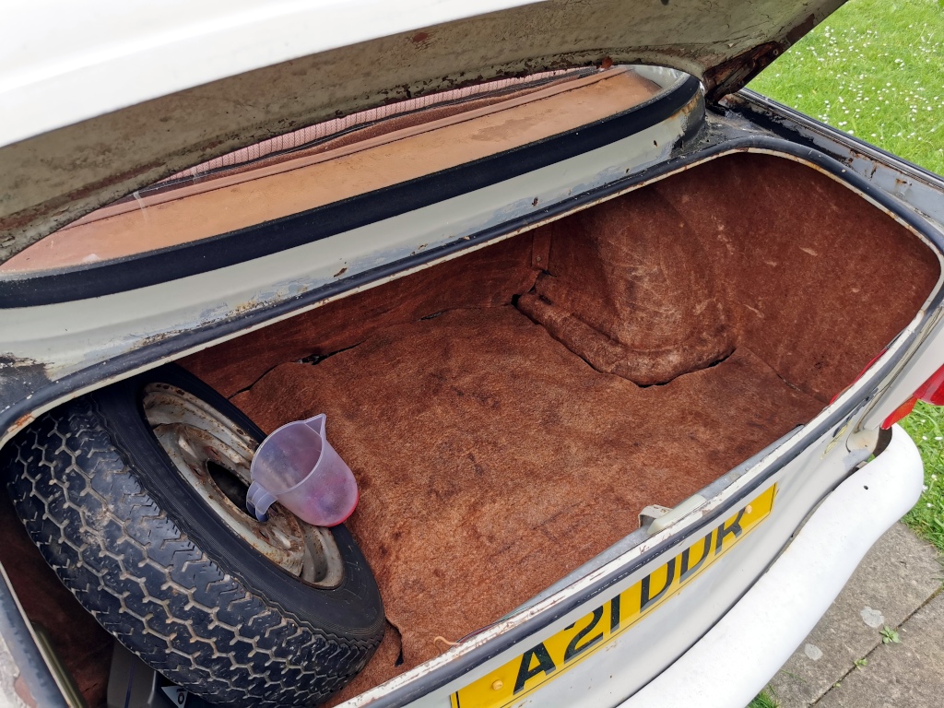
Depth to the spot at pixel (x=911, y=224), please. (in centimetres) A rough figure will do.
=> Approximately 126 cm
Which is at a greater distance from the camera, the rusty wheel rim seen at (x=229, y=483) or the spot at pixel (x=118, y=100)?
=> The rusty wheel rim seen at (x=229, y=483)
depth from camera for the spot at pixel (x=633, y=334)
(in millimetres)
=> Approximately 1601 mm
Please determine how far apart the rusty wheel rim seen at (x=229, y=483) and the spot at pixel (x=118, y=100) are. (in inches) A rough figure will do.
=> Approximately 24 in
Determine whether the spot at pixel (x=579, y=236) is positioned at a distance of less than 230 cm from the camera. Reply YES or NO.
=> YES
